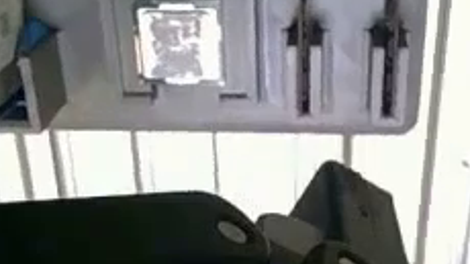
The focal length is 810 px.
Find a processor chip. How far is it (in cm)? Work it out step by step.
Location: (180, 33)
Edge pixels: (137, 42), (221, 42)
Apparent span = 221 - 137 = 84 px
Actual span: about 3.6 cm
Depth = focal length * actual span / apparent span = 810 * 3.6 / 84 = 34.7 cm
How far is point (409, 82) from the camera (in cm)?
36.0
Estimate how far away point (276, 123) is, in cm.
37.0
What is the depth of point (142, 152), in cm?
38.9
